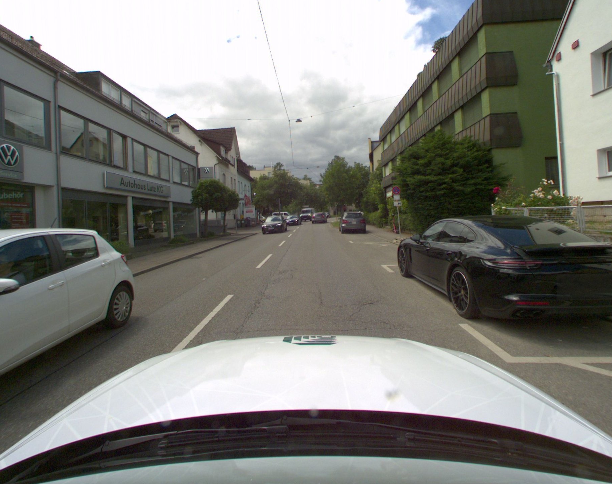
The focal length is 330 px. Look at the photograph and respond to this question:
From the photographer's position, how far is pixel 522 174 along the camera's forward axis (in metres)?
14.7

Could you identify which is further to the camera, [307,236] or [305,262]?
[307,236]

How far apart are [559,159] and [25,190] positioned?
64.3 ft

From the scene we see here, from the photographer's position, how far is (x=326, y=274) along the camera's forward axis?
7986mm

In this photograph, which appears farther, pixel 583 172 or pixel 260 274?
pixel 583 172

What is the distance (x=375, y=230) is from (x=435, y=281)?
18.1 meters

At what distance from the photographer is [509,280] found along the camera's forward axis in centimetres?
399

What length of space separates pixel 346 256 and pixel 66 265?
811 centimetres

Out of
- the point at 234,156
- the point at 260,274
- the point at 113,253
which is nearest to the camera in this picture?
the point at 113,253

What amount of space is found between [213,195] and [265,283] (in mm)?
16268

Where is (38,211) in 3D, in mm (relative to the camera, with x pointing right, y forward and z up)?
(-10251, 12411, 1164)

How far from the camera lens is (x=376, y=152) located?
2136 inches

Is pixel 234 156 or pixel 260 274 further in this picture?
pixel 234 156

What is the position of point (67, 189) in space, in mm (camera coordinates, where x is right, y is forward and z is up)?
(-10013, 13529, 2191)

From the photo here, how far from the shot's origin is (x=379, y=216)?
2744 cm

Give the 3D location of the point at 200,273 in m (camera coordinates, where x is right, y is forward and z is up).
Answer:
(-2.84, 8.91, -0.82)

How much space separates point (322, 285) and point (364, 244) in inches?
329

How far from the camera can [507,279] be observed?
396cm

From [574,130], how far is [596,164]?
4.50ft

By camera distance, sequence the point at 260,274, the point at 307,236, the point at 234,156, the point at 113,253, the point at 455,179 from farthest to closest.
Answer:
1. the point at 234,156
2. the point at 307,236
3. the point at 455,179
4. the point at 260,274
5. the point at 113,253

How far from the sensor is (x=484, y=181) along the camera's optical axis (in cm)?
1393

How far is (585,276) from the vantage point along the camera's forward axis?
3.74m

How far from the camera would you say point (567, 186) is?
10.7 metres
